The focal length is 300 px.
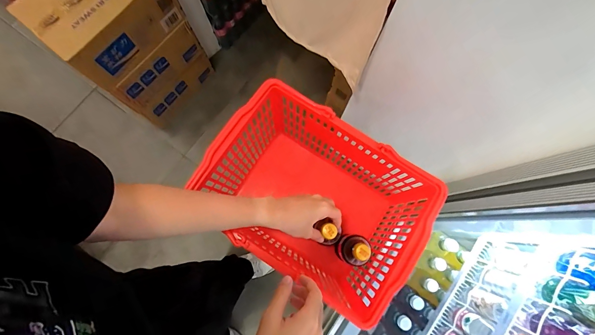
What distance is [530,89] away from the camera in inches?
23.36

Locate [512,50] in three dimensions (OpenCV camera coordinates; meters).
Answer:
(0.406, -0.222, 0.560)

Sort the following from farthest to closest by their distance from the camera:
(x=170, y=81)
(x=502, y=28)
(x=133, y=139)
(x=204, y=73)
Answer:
(x=133, y=139), (x=204, y=73), (x=170, y=81), (x=502, y=28)

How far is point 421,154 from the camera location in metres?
0.886

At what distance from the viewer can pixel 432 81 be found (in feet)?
2.218

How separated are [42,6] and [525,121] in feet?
4.398

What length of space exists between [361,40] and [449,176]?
19.79 inches

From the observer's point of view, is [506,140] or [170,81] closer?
[506,140]

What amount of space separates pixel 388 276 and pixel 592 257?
0.494m

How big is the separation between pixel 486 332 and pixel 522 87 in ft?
2.032

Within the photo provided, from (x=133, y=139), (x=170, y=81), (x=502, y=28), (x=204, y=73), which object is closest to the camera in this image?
(x=502, y=28)

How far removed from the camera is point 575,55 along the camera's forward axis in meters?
0.519

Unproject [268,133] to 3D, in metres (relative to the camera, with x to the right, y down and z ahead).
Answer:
(-0.068, -0.080, 0.696)

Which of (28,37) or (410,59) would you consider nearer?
(410,59)

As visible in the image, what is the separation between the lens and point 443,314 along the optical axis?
0.917 meters

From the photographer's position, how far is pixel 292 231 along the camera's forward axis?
1.611ft

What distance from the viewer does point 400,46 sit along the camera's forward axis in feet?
2.050

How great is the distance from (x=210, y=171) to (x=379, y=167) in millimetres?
332

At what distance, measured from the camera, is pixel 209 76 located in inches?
61.81

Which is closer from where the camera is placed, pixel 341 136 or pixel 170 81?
pixel 341 136

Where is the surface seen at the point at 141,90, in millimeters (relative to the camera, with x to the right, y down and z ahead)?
(-624, -308, 1180)

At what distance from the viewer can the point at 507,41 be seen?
0.551 metres

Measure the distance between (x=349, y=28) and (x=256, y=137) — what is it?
13.33 inches
